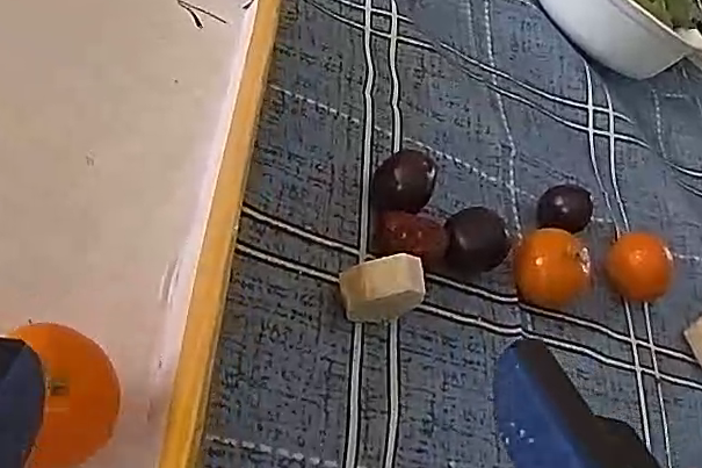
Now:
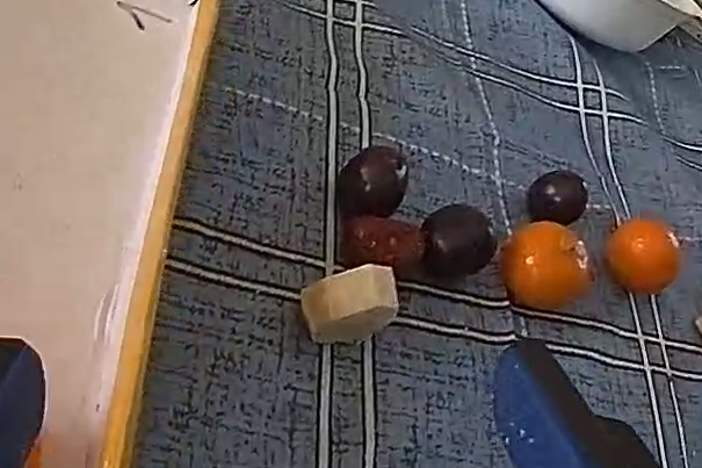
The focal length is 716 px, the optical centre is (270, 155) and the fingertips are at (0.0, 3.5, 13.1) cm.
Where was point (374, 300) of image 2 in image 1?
[405, 285]
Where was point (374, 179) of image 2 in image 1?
[406, 180]
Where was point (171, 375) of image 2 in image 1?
[224, 341]
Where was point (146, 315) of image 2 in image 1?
[212, 290]
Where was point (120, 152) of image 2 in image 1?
[183, 140]
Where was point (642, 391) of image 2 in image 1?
[632, 390]
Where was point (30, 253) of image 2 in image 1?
[102, 226]
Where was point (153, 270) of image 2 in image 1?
[218, 250]
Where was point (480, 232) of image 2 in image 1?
[496, 235]
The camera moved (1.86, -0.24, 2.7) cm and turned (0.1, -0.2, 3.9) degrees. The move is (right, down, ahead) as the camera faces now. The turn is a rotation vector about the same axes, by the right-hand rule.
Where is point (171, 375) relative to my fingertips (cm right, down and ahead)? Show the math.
In image 1: (224, 341)
Lens distortion: small
Without the rotation = (224, 341) rotated by (-0.1, 0.2, -3.9) degrees = (239, 345)
Disparity in x = 239 − 171 = 68 px
Pixels from centre = 239 − 270 = -31 px
Depth = (focal length × move right − pixels from centre × move ahead) ÷ disparity = (716 × 1.86 − (-31) × 2.7) ÷ 68 = (1331.76 − (-83.7)) ÷ 68 = 1415.46 ÷ 68 = 20.8 cm
Right of the camera ≈ -3.0 cm
Down from the camera ≈ 6.6 cm
Offset = (right, down, depth) − fingertips = (-3.0, 6.6, 20.8) − (0.0, 3.5, 13.1) = (-3.0, 3.1, 7.7) cm
Is that point where the fingertips would close? no
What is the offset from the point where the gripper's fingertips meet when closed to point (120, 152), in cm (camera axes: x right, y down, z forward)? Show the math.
In image 1: (183, 140)
Lens distortion: small
Without the rotation = (183, 140) rotated by (-0.1, 0.2, -3.9) degrees = (185, 147)
Disparity in x = 185 − 120 = 65 px
Pixels from centre = 185 − 270 = -85 px
Depth = (focal length × move right − pixels from centre × move ahead) ÷ disparity = (716 × 1.86 − (-85) × 2.7) ÷ 65 = (1331.76 − (-229.5)) ÷ 65 = 1561.26 ÷ 65 = 24.0 cm
Right of the camera = (x − centre x) × depth ÷ focal length = (120 − 270) × 24.0 ÷ 716 = -5.0 cm
Down from the camera = (y − centre y) × depth ÷ focal length = (152 − 155) × 24.0 ÷ 716 = -0.1 cm
Offset = (right, down, depth) − fingertips = (-5.0, -0.1, 24.0) − (0.0, 3.5, 13.1) = (-5.0, -3.6, 10.9) cm
Is that point where the fingertips would close? no
